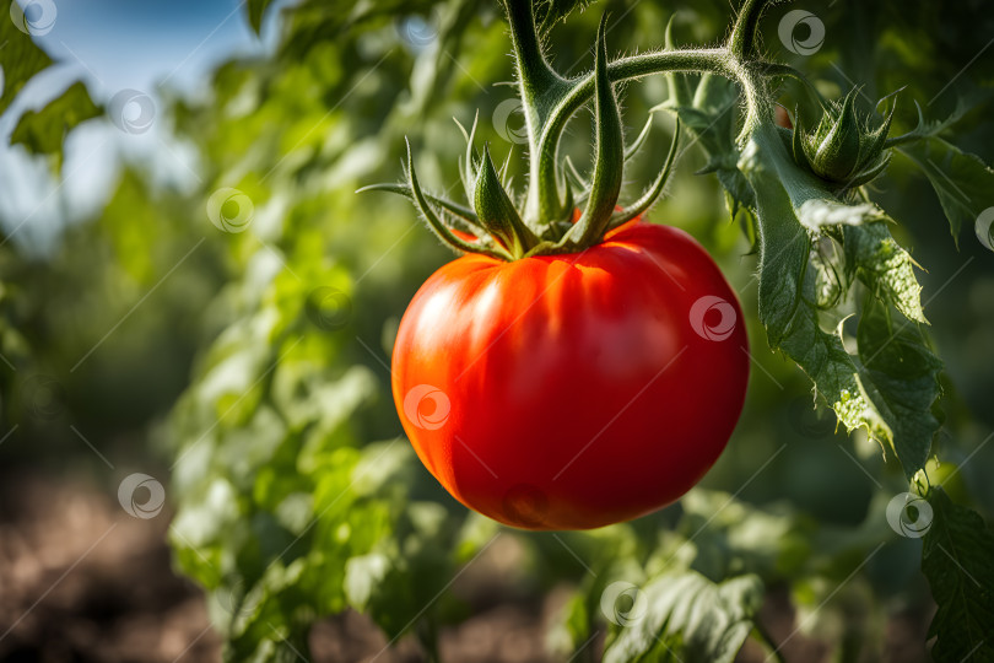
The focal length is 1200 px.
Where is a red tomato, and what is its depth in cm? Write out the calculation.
Location: (574, 377)
Endpoints: (400, 416), (746, 340)
Size in pixels = sqrt((746 - 400)**2 + (416 - 340)**2) = 354 px
Real size ~ 8.3 cm
Distance = focal length * real size / size in pixels = 1200 * 8.3 / 354 = 28.1 cm
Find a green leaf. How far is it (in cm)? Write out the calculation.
Location: (803, 307)
Endpoints: (751, 138), (918, 467)
Size in pixels = sqrt((918 - 751)**2 + (467 - 138)**2) = 369 px
Real size ~ 7.7 cm
Distance = focal length * real size / size in pixels = 1200 * 7.7 / 369 = 25.0 cm
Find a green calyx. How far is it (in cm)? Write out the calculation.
Location: (843, 145)
Endpoints: (793, 144), (884, 146)
Size in pixels = sqrt((884 - 793)**2 + (146 - 144)**2) = 91 px
Real size ~ 1.9 cm
Distance = focal length * real size / size in pixels = 1200 * 1.9 / 91 = 25.1 cm
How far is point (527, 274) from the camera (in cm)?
28.1
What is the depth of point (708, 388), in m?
0.282
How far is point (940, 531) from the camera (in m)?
0.279
